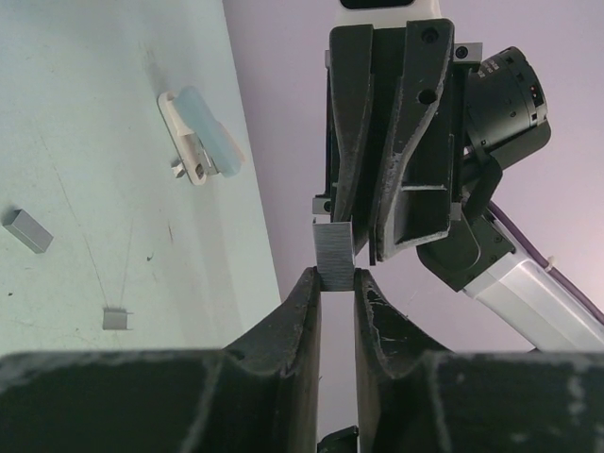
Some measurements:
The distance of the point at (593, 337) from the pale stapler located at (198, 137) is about 43.2 cm.
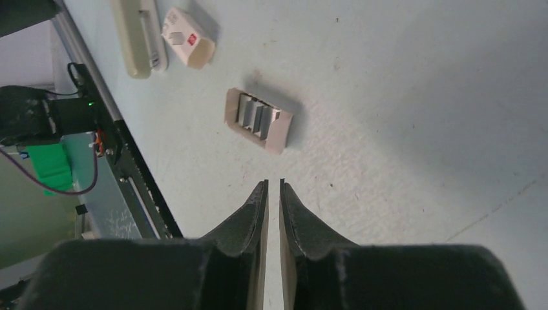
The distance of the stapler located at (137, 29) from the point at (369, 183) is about 27.1 cm.
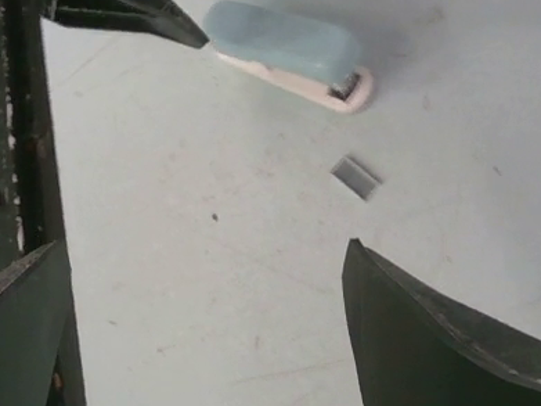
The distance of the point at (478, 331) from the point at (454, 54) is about 28.2 cm.
